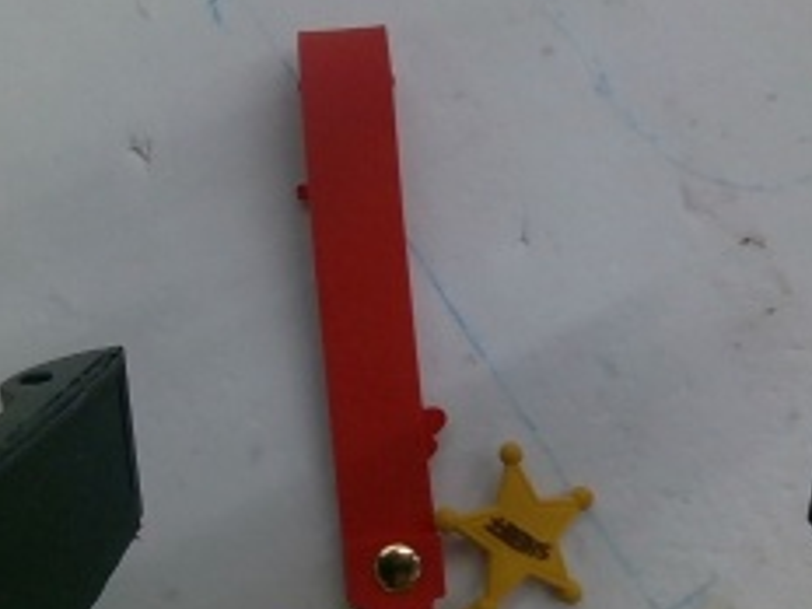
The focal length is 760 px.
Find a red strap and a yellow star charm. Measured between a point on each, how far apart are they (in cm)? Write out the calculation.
Red strap: at (386, 425), depth ≈ 13.1 cm
Yellow star charm: at (516, 530), depth ≈ 13.2 cm
Gap in the image plane ≈ 2.9 cm
Depth gap = 13.2 - 13.1 = 0.1 cm
Straight-line distance = sqrt(gap in the image plane^2 + depth gap^2) = sqrt(2.9^2 + 0.1^2) = 2.9 cm
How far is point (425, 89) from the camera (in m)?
0.151
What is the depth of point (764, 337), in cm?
15.1
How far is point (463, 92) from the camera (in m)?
0.152
